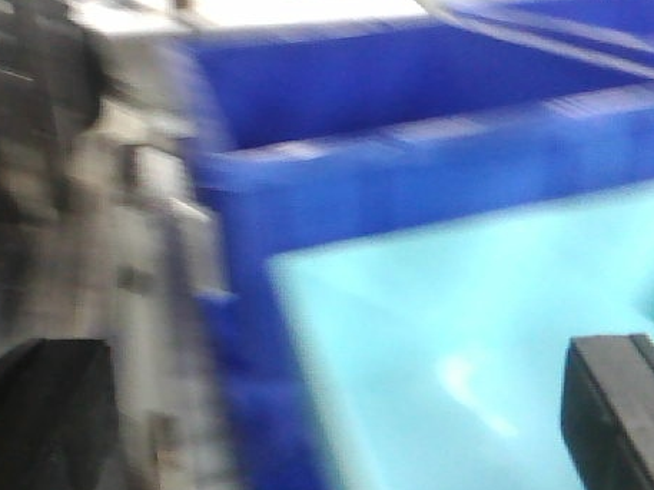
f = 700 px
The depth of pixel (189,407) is 19.4 inches.
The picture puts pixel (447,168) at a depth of 18.1 inches.
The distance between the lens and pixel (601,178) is 20.1 inches.
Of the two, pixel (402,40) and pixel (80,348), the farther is pixel (402,40).
